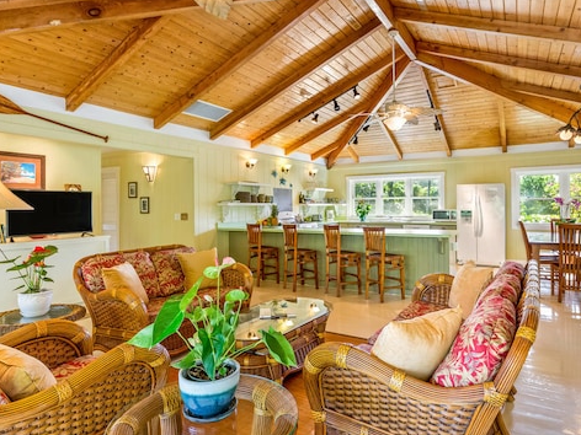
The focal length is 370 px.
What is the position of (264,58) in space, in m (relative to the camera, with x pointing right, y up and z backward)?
(-0.37, 2.28, -5.27)

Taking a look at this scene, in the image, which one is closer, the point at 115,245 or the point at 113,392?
the point at 113,392

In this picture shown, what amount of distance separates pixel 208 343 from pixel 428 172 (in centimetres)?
866

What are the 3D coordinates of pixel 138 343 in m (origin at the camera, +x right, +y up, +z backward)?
(-0.48, -0.40, -1.21)

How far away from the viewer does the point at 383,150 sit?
370 inches

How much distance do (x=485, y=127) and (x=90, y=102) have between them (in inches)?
284

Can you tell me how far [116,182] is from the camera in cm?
762

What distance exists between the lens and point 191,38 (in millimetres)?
4486

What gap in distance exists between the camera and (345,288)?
5.77 m

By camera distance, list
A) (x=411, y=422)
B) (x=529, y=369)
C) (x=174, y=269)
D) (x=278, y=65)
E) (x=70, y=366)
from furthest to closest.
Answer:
(x=278, y=65) > (x=174, y=269) > (x=529, y=369) > (x=70, y=366) > (x=411, y=422)

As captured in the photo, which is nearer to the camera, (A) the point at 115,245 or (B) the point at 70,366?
(B) the point at 70,366

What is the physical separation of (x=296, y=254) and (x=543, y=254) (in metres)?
3.71

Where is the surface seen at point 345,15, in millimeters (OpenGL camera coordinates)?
(692, 2532, -4540)

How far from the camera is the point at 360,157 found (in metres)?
9.96

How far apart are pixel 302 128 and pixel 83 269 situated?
18.3 feet

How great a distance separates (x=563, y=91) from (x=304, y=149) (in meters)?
5.31

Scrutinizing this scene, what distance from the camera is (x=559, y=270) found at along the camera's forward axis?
15.1ft

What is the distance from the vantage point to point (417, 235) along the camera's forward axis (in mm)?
4962

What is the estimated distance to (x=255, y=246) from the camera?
6391 millimetres

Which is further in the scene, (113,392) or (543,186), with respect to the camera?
(543,186)

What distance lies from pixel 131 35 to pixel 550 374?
514 centimetres

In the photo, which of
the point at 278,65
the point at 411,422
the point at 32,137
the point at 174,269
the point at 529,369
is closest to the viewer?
the point at 411,422

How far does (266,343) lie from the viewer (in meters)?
1.28
